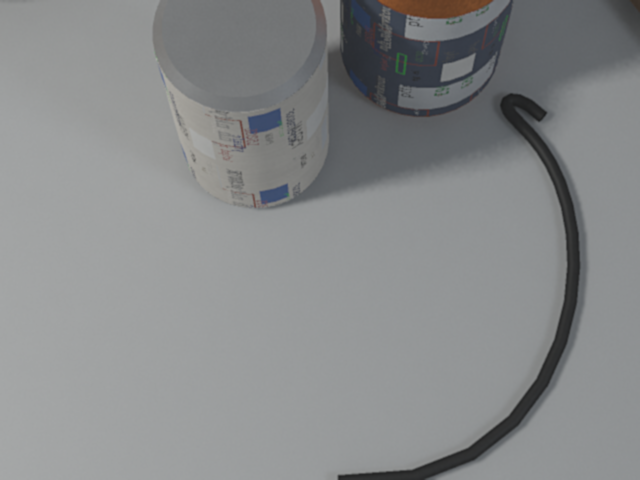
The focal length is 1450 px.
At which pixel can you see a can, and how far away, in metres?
[247, 93], 0.536 metres

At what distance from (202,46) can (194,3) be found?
0.71 inches

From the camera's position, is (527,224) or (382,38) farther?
(527,224)

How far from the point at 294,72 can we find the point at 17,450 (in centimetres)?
21.0

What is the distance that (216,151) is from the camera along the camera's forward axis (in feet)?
1.916

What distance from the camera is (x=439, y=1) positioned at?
22.00 inches

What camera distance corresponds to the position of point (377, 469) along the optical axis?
0.616 metres

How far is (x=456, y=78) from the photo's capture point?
62.3 cm

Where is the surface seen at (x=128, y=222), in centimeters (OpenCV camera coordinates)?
(-8.6, -0.8, 65.0)

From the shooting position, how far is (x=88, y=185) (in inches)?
25.79

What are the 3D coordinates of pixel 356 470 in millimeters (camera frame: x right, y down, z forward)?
(15, 98, 616)

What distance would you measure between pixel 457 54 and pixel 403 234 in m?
0.091

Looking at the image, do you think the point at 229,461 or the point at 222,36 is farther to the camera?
the point at 229,461

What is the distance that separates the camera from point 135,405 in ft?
2.051

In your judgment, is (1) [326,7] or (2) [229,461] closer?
(2) [229,461]

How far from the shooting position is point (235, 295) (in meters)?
0.639

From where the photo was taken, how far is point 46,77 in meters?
0.671

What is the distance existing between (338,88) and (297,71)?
5.16 inches
